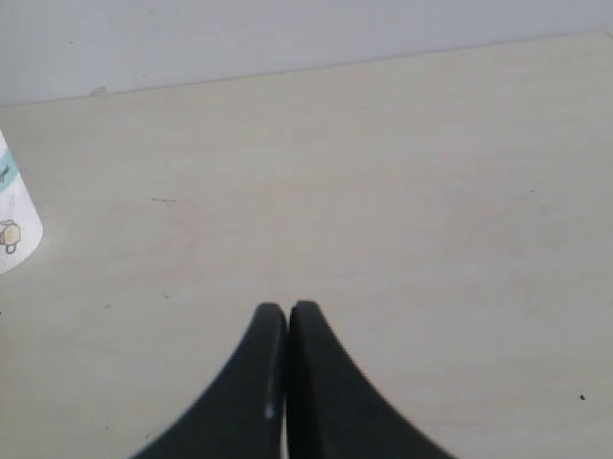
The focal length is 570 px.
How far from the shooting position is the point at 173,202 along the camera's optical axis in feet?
1.54

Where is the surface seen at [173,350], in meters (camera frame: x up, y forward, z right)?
(-0.072, 0.347, -0.080)

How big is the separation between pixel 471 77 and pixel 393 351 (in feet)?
1.22

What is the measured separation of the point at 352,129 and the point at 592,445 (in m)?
0.34

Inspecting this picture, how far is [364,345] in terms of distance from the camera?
335mm

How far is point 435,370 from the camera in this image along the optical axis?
317 mm

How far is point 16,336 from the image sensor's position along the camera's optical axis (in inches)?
14.53

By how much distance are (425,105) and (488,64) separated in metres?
0.12

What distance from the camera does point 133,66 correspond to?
0.64 metres

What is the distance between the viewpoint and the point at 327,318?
353 millimetres

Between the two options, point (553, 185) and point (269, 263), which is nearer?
point (269, 263)

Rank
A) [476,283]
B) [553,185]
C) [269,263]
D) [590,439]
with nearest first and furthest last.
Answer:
[590,439] → [476,283] → [269,263] → [553,185]

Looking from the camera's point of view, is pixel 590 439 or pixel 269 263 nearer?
pixel 590 439

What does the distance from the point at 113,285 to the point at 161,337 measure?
0.07m

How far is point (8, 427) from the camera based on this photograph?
31.6 centimetres

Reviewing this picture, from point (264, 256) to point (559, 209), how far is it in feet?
0.70

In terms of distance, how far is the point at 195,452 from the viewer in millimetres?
67

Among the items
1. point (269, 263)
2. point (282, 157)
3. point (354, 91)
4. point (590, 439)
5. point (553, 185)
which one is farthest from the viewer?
point (354, 91)

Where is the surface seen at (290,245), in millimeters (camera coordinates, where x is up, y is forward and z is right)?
(-11, 412, -12)

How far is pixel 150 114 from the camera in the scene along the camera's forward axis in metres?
0.61

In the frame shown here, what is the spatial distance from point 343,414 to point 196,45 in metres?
0.62

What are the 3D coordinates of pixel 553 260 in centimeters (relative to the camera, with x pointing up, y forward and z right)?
(-1.9, 37.4, 15.8)

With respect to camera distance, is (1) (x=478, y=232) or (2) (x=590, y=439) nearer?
(2) (x=590, y=439)
